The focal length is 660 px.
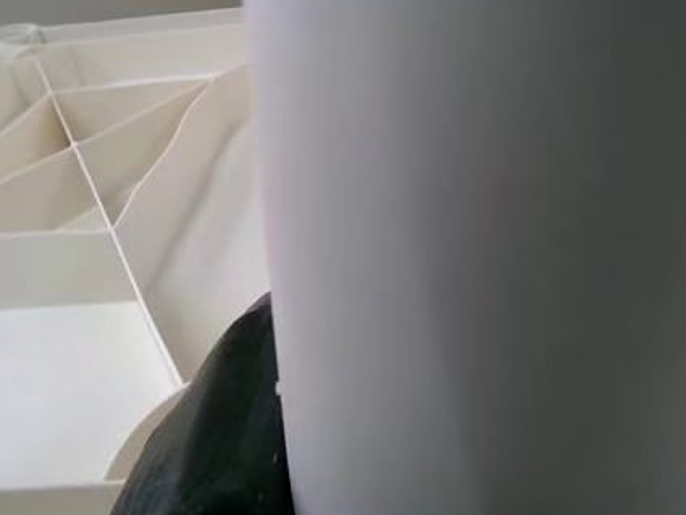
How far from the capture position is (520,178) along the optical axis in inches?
1.80

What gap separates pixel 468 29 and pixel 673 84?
14 mm

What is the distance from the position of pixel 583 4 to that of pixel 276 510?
0.049 metres

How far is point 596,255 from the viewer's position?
48 millimetres

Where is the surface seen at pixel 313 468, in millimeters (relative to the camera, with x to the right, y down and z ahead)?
(-3, 19, 59)

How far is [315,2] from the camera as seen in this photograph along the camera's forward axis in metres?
0.047

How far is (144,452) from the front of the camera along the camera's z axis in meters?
0.063

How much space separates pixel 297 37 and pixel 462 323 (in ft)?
0.085

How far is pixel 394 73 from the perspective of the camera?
45 mm

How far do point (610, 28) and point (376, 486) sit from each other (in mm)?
40

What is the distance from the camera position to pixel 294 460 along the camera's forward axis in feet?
0.201

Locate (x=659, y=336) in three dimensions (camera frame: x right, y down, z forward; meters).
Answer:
(0.026, 0.006, 0.052)

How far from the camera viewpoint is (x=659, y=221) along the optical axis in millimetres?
46

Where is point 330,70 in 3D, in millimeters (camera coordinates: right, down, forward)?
(-1, -14, 48)

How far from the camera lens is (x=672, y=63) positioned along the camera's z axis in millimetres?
41

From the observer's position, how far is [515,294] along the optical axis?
5.0cm
